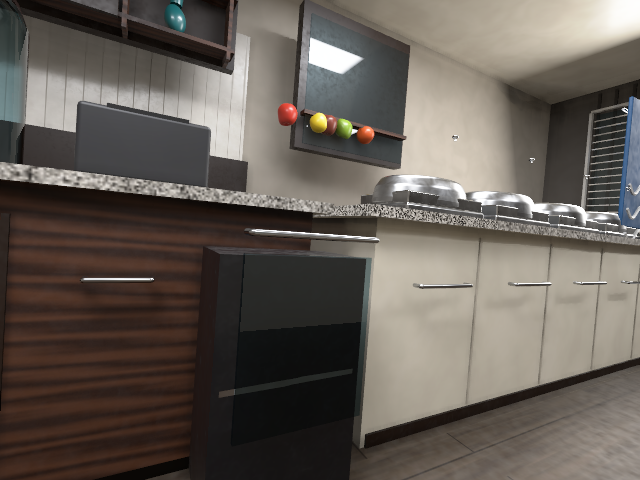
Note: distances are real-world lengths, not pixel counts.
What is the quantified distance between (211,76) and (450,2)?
2.293 m

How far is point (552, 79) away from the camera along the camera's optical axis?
4234 mm

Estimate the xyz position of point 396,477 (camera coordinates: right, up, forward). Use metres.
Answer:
(0.253, -0.786, 1.076)

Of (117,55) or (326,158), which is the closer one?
(117,55)

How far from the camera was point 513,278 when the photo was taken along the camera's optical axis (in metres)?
1.601

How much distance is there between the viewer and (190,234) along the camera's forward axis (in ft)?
3.319

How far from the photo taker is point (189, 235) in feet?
3.315

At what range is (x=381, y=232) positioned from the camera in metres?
1.200

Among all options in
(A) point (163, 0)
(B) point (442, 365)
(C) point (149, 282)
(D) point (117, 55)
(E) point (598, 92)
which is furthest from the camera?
(E) point (598, 92)

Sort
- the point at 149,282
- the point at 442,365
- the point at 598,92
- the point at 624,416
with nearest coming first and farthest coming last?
the point at 149,282
the point at 442,365
the point at 624,416
the point at 598,92

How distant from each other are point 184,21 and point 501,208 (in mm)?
2231

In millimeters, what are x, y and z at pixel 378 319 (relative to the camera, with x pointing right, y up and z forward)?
(219, -298, 1216)

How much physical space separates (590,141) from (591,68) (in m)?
0.985

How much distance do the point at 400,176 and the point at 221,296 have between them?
104.3 cm

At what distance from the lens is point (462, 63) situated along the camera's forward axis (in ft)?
13.170

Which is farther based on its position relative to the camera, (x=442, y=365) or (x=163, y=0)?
(x=163, y=0)

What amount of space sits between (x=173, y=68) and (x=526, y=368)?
3.080m

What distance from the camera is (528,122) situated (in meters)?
4.724

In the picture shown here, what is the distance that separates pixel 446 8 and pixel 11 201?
12.055 feet

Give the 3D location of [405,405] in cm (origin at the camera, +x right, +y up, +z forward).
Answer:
(34.4, -66.5, 130.6)

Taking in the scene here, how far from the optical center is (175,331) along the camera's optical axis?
1007 millimetres

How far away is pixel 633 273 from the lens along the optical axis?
7.406 ft

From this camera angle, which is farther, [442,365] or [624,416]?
[624,416]
